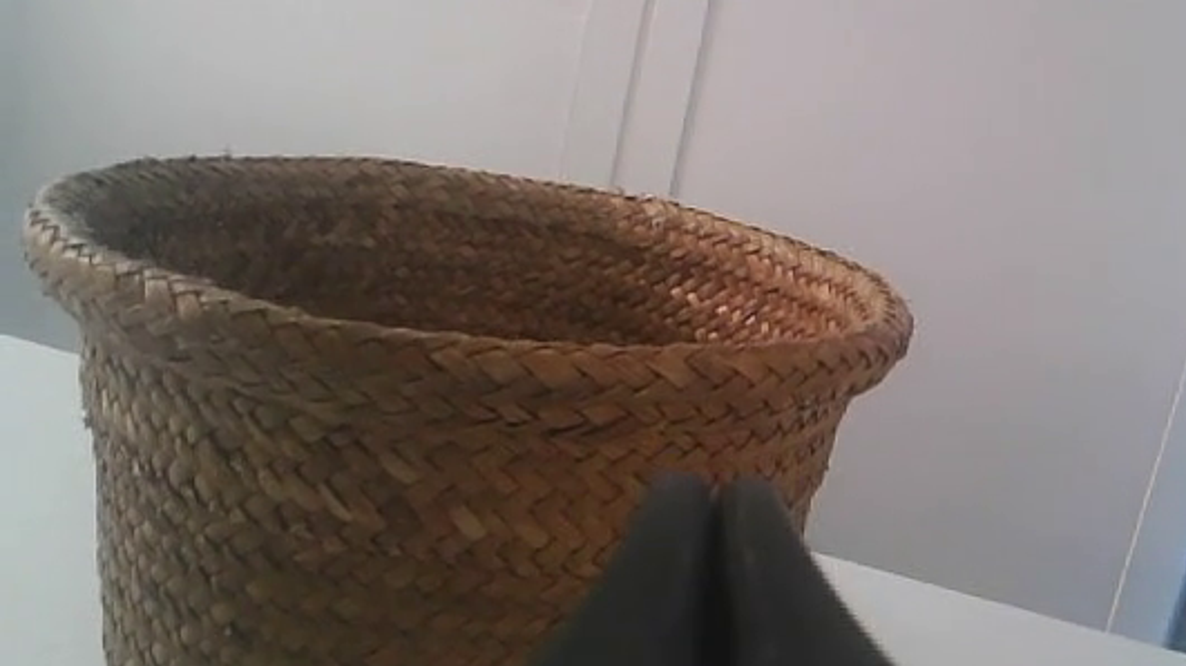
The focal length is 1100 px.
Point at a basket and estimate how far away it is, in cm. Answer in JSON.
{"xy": [389, 392], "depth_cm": 23.3}
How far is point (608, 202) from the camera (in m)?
0.462
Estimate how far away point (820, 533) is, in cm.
108.6
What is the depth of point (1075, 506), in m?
1.053
